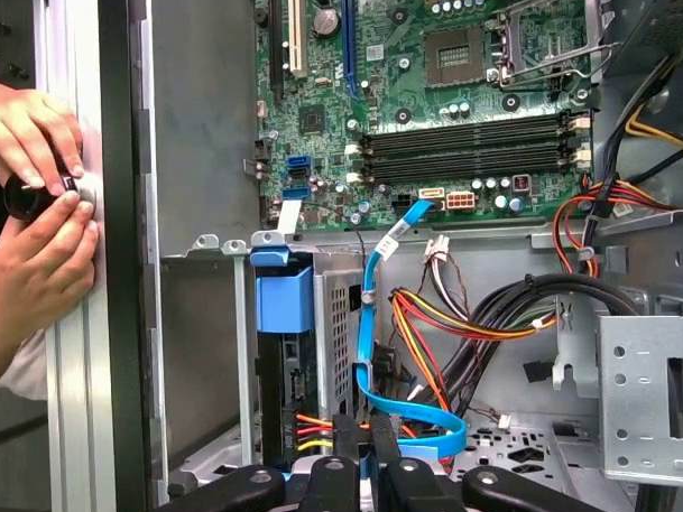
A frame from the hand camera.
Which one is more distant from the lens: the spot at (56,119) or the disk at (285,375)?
Probably the spot at (56,119).
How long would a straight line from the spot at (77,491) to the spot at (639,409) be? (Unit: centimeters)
Approximately 51.1 centimeters.
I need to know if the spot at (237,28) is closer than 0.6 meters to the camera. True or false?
True
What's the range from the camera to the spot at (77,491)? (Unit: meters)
Around 0.445 meters.
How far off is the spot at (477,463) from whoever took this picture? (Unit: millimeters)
Its depth is about 267 millimeters.
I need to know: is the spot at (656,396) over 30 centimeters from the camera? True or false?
False
